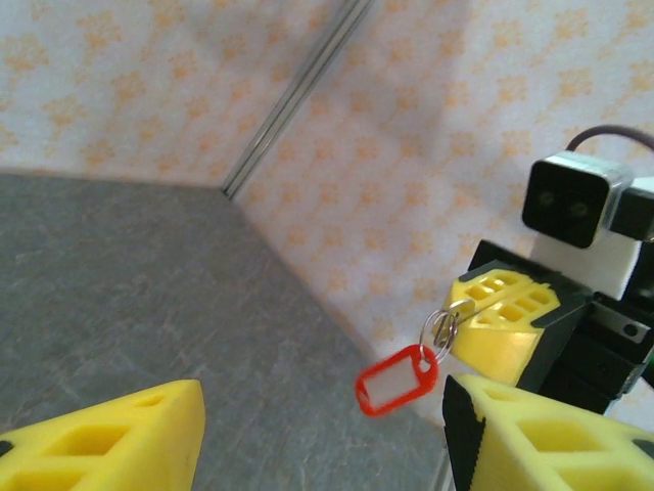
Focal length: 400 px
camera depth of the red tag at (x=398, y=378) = 6.9 inches.
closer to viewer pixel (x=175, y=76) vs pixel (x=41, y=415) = Pixel (x=41, y=415).
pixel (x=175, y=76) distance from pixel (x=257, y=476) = 23.3 inches.
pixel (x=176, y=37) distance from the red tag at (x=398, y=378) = 24.3 inches.
